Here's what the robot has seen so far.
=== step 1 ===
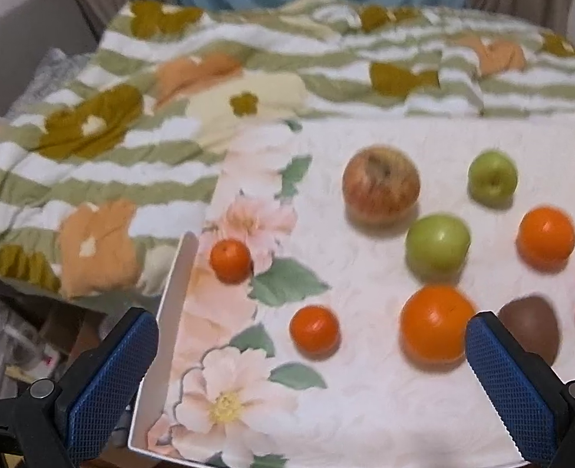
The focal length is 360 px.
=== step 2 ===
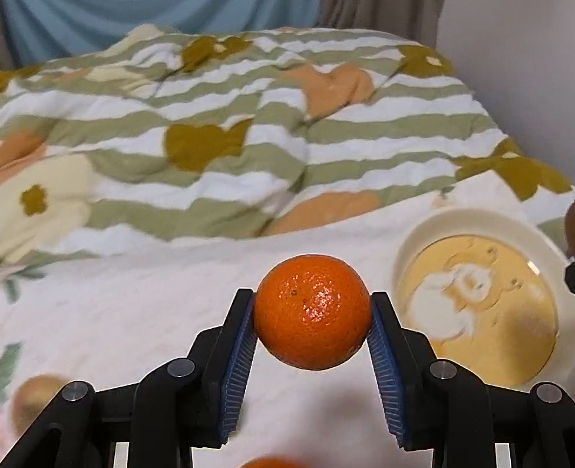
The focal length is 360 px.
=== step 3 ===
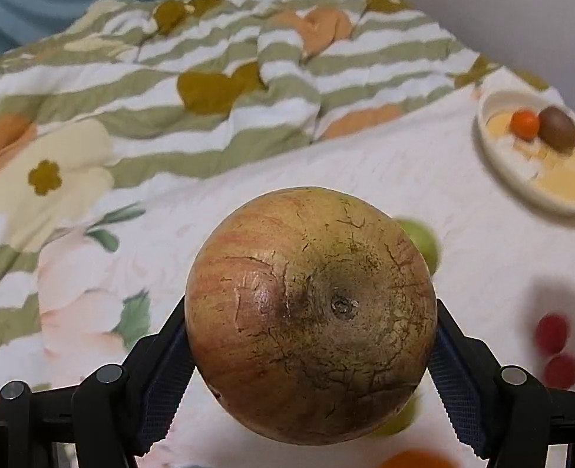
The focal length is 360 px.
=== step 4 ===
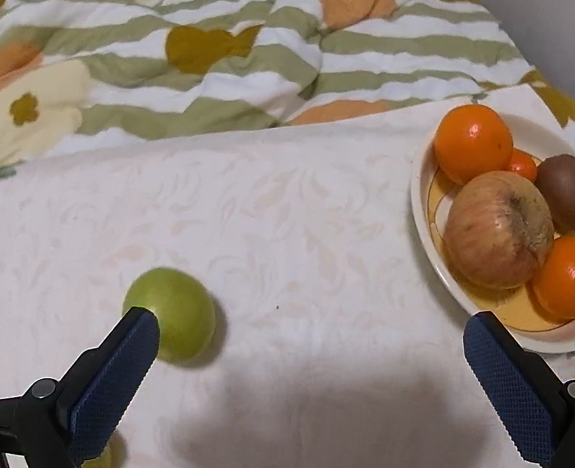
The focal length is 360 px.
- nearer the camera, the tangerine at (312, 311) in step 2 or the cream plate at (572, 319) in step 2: The tangerine
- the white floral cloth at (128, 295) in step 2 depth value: 31 centimeters
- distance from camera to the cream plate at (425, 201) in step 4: 23 centimeters
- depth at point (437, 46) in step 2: 116 centimeters
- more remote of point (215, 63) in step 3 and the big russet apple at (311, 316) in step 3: Point (215, 63) in step 3
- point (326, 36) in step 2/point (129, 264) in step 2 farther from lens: Point (326, 36) in step 2
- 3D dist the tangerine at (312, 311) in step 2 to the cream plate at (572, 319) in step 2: 30 centimeters
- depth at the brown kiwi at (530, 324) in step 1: 21 centimeters
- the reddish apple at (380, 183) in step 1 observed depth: 29 centimeters
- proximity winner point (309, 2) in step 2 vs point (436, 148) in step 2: Point (436, 148) in step 2
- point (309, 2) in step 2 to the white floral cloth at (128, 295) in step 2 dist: 138 centimeters
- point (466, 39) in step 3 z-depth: 97 centimeters
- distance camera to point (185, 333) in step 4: 17 centimeters
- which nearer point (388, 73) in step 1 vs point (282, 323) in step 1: Point (282, 323) in step 1
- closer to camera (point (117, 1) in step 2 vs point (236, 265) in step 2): Point (236, 265) in step 2
